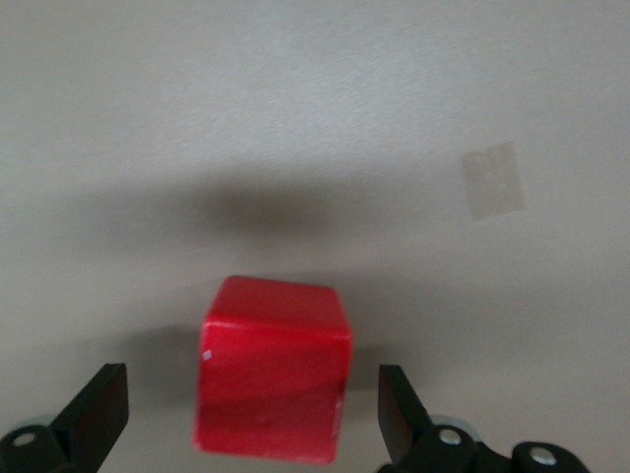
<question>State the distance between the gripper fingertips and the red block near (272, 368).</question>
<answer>I estimate 1.0 inches.</answer>
